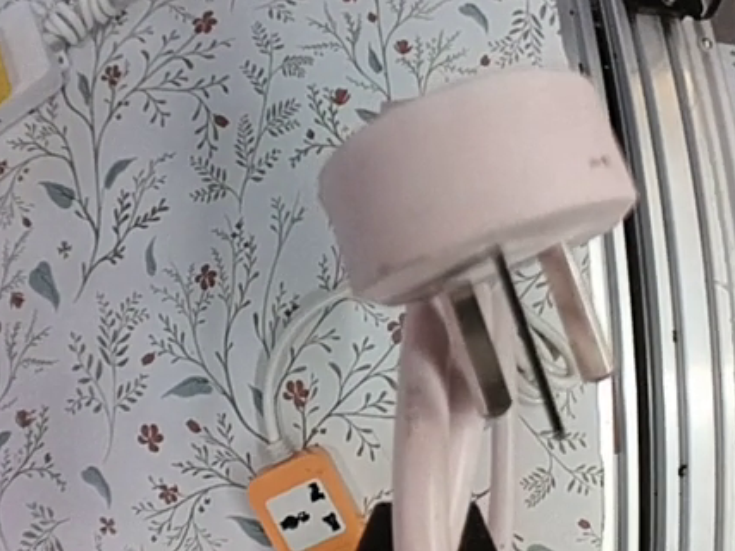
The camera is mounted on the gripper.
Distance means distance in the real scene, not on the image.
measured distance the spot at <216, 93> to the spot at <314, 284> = 14.4 centimetres
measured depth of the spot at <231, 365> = 34.4 centimetres
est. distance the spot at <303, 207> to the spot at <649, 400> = 25.3 centimetres
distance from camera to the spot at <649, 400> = 34.4 centimetres
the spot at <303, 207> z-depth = 35.9 centimetres
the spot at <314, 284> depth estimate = 35.1 centimetres
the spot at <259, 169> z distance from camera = 36.2 centimetres
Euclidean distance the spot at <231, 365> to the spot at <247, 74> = 18.9 centimetres
